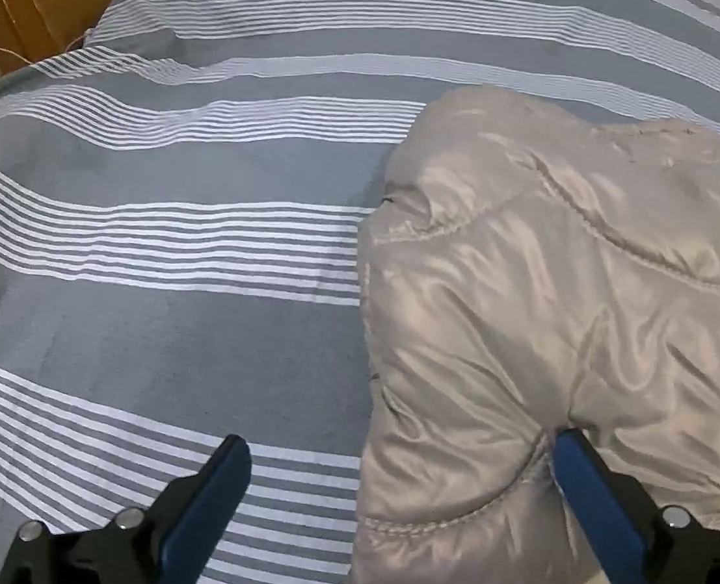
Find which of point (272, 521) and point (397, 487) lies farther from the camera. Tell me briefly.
Point (272, 521), I'd say.
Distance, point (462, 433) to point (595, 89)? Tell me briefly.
Close to 0.567 m.
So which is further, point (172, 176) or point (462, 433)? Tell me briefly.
Looks like point (172, 176).
